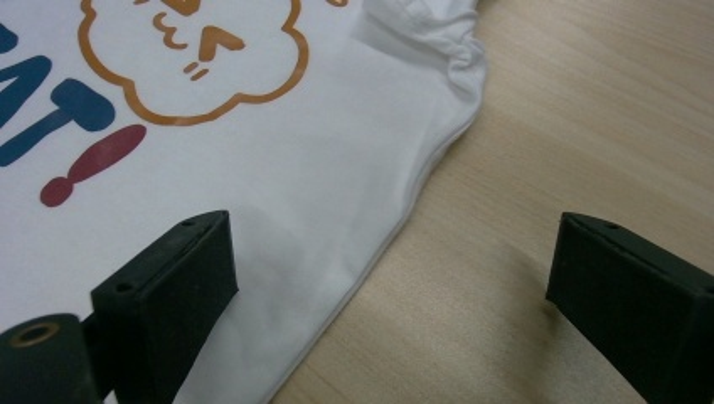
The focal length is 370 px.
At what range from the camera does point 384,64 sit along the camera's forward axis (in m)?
0.137

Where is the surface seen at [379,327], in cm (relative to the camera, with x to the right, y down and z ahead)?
(0.6, 3.4, 9.8)

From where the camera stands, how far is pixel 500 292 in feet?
0.338

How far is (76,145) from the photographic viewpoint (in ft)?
0.390

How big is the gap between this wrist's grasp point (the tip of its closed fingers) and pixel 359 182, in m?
0.015

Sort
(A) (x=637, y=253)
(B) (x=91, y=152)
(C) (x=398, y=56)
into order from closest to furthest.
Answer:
(A) (x=637, y=253) → (B) (x=91, y=152) → (C) (x=398, y=56)

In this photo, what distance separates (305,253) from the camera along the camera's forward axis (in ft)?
0.342

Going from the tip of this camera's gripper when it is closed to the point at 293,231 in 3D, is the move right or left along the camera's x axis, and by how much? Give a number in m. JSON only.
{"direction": "left", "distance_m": 0.027}

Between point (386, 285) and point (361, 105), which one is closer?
point (386, 285)

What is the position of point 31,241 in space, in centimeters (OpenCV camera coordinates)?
(-9.3, 1.1, 10.4)

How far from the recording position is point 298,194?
0.113 metres

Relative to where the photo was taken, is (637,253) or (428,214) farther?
(428,214)

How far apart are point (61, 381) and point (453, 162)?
0.108 m

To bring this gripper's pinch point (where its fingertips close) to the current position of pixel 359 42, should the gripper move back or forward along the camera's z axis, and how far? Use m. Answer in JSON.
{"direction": "forward", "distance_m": 0.030}

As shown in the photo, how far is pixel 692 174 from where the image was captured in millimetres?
122

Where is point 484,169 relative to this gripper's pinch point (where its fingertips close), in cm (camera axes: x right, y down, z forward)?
(3.3, -1.7, 0.8)

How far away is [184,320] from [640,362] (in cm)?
8.3

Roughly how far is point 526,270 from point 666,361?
0.150 feet

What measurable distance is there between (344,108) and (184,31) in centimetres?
7.4

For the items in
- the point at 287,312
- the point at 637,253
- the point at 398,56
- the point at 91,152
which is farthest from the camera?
the point at 398,56

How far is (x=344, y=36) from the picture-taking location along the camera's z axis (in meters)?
0.144

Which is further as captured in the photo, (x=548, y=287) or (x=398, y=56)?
(x=398, y=56)

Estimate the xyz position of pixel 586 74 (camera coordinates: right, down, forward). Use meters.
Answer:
(0.089, -0.049, 0.141)

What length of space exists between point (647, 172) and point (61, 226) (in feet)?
0.610

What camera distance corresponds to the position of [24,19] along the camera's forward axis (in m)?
0.144

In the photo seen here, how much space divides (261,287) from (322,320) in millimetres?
19

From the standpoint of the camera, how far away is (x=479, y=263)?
0.349 feet
